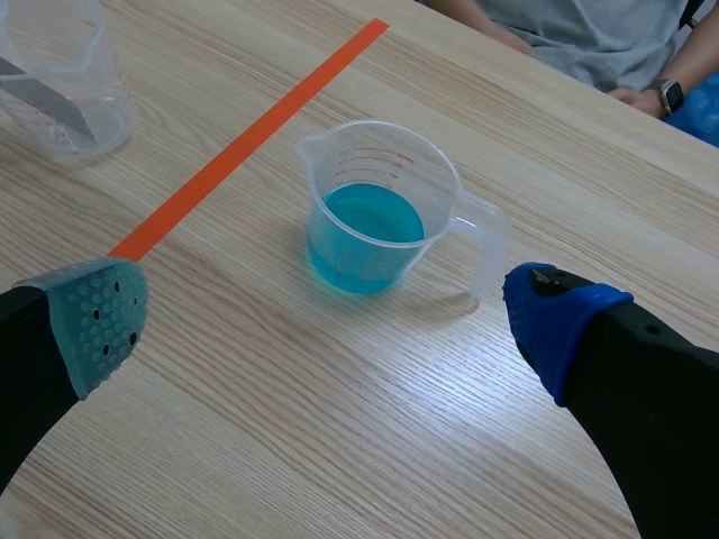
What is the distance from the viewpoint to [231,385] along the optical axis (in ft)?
0.887

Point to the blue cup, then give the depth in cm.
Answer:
(378, 215), 31.9 cm

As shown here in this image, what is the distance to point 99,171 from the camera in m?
0.330

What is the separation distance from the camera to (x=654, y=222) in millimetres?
391

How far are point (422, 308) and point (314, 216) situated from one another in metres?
0.107

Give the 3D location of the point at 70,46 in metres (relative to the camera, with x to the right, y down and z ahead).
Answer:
(-0.219, -0.164, 0.322)

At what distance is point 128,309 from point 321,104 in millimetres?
337

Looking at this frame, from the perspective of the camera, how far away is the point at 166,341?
27.7 centimetres

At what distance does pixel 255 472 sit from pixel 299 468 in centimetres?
2.5

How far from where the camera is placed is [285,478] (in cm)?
25.0

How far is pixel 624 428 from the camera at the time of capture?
0.254ft

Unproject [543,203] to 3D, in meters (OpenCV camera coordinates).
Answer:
(0.155, -0.055, 0.382)

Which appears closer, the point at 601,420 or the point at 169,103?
the point at 601,420

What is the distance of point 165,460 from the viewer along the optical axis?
24.5cm

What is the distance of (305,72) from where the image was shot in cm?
41.7

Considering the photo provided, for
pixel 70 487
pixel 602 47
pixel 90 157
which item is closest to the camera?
pixel 70 487

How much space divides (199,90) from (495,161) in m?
0.272

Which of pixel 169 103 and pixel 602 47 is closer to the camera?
pixel 169 103
